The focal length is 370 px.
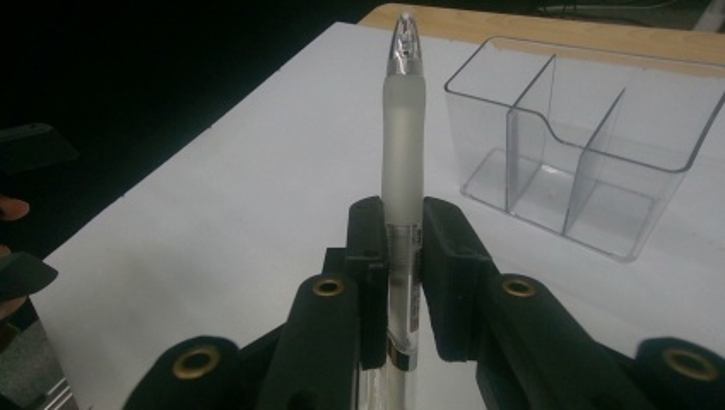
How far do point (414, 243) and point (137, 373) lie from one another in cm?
28.7

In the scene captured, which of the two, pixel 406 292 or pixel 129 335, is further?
pixel 129 335

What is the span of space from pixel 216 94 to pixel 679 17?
65.97 inches

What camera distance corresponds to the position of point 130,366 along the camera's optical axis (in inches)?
11.09

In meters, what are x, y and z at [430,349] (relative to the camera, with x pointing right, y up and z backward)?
(0.042, -0.091, -0.233)

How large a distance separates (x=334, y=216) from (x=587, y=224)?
0.620 ft

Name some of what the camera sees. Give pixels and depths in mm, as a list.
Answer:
- frosted grip (402, 154): 82 mm

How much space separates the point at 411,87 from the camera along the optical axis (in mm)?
80

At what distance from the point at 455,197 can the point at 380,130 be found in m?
0.118

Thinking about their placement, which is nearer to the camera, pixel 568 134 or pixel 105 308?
pixel 568 134

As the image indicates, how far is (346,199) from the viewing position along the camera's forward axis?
1.089 feet

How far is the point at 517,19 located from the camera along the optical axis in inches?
18.34

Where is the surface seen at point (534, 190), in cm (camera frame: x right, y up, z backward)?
(11.1, 0.9, -23.9)

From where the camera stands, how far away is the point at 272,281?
0.298m

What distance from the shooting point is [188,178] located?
410 mm

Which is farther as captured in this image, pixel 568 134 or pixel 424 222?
pixel 568 134

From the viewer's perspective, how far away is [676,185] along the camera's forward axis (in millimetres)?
175

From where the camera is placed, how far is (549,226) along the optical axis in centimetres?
25.6
